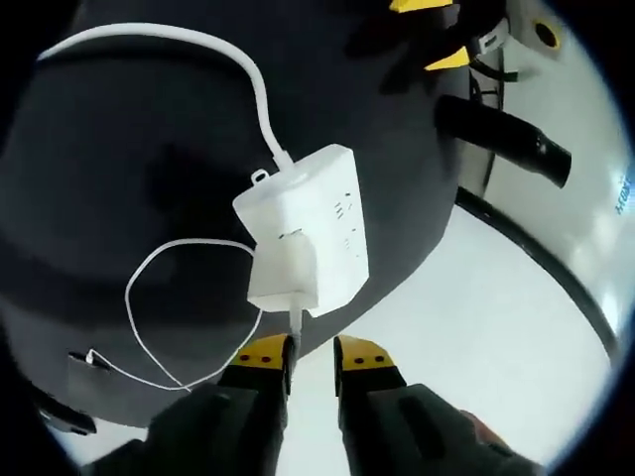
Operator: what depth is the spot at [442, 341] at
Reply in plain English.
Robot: Looks like 15.1 inches.
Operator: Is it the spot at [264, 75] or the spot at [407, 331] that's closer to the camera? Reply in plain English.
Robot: The spot at [264, 75] is closer to the camera.
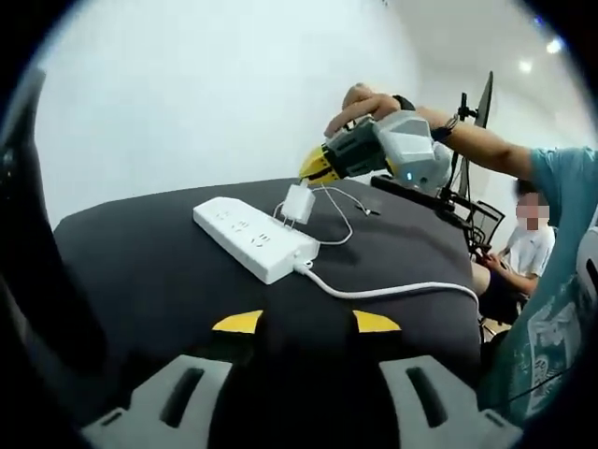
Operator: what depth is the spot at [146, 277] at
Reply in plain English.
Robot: Looks like 6.9 inches.
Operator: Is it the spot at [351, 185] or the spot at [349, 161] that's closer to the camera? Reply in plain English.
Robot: The spot at [349, 161] is closer to the camera.
